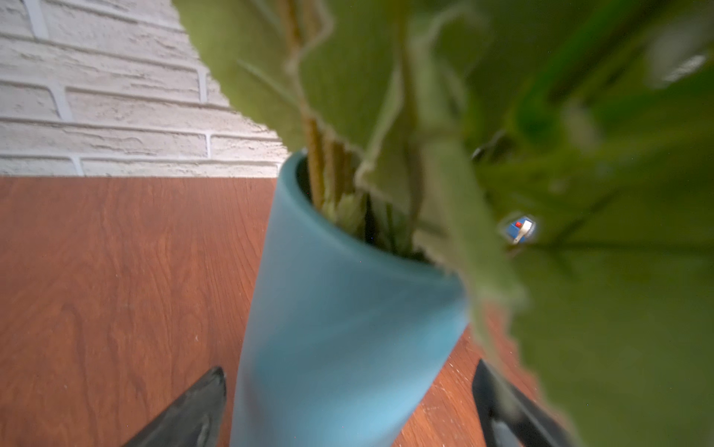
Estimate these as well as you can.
Prompt: Between the spot at [145, 147] and the spot at [190, 344], which is at greater depth? Reply in plain English.
Response: The spot at [145, 147].

Prompt: Can you measure the spot at [444, 386] to the spot at [124, 161]? Reply in plain English.
Response: Roughly 0.554 metres.

Prompt: is the spot at [444, 386] more distant from the lens than the spot at [176, 124]
Response: no

Prompt: Range to the spot at [124, 161]? Reply in plain English.
Response: Roughly 0.408 metres.

Prompt: Compare the spot at [142, 345] with the spot at [74, 152]: which one is closer to the camera? Reply in plain English.
Response: The spot at [142, 345] is in front.

Prompt: How far is the spot at [190, 344] from the spot at [142, 345]? Reply in plain English.
Response: 0.039 metres or so.

Prompt: Next, the distance between the spot at [74, 152] and the spot at [176, 124]. Reply in plain English.
Response: Roughly 0.142 metres in a straight line.

